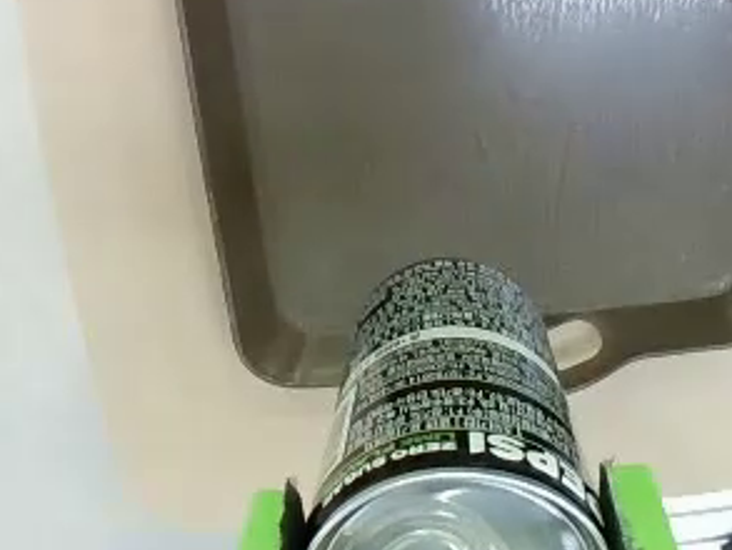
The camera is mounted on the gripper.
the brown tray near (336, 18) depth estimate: 16.4in
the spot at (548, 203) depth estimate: 17.4in
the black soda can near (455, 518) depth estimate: 4.9in
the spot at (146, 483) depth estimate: 20.4in
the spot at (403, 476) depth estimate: 4.8in
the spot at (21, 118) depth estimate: 49.7in
